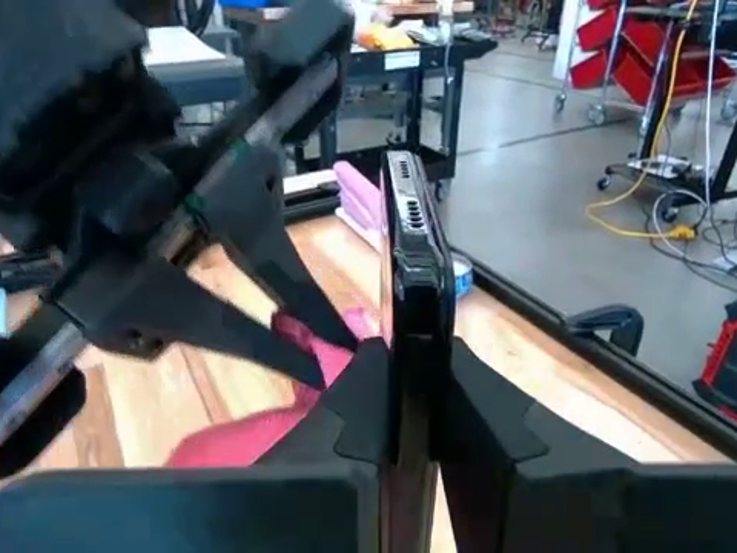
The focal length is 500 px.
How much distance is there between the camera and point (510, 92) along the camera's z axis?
5132 mm

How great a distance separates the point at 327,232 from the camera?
0.75 m

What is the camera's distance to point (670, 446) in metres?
0.40

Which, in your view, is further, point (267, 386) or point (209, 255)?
point (209, 255)

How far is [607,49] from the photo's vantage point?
4148mm

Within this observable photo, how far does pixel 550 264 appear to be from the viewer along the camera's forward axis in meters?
2.31

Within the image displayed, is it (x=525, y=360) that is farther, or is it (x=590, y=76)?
(x=590, y=76)

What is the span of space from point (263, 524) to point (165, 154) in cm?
14.0

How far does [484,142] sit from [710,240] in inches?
70.71

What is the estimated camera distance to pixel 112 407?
442 millimetres

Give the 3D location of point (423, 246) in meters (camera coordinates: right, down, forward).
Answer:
(0.010, -0.006, 0.094)

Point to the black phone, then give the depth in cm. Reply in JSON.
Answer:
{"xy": [412, 292], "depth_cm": 8.5}

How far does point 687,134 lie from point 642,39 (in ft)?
3.29

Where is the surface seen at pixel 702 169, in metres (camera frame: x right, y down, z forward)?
(1.817, -0.581, 2.730)

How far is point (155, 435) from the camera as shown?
0.42 metres

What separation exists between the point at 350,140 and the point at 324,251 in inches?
117.63

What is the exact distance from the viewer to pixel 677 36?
2512 millimetres

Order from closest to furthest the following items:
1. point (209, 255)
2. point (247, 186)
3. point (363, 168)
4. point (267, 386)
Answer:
1. point (247, 186)
2. point (267, 386)
3. point (209, 255)
4. point (363, 168)
